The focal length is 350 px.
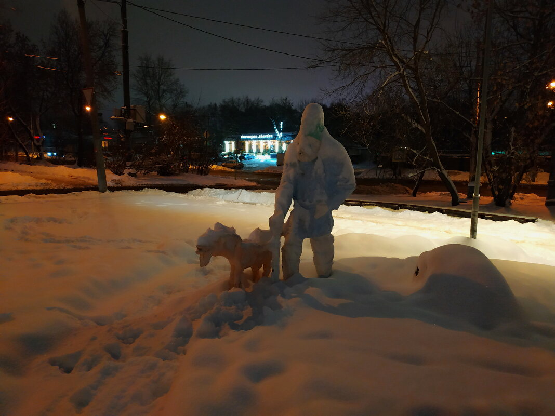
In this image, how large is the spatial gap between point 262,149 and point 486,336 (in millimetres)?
56183

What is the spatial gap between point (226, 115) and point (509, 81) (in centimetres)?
5802

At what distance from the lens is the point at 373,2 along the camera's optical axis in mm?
11625

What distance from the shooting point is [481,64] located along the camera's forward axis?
13.2 metres

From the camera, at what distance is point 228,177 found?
2580 centimetres

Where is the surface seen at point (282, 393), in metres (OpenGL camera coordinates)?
(0.04, -1.20, -2.29)

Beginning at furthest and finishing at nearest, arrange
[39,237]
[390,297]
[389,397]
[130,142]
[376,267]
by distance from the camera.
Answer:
[130,142], [39,237], [376,267], [390,297], [389,397]

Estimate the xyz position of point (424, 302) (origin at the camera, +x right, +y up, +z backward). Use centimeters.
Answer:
(150, -96, -360)

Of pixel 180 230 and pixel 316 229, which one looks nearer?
pixel 316 229

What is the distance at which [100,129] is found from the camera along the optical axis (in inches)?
582

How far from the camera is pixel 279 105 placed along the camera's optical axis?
62188mm

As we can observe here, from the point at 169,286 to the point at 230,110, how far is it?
6294cm

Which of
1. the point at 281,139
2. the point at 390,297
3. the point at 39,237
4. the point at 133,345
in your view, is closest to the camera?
the point at 133,345

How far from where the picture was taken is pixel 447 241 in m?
6.89

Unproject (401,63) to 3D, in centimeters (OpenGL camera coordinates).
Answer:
(429, 500, -1224)

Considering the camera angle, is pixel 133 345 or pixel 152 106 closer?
pixel 133 345

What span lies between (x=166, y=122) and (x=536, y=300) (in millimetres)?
24416

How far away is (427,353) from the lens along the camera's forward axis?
2662 millimetres

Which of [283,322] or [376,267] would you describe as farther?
[376,267]

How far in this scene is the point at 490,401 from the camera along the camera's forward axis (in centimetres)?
209

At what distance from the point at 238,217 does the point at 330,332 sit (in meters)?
6.97

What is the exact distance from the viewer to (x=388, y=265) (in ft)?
16.3

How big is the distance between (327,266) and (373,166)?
37017 millimetres
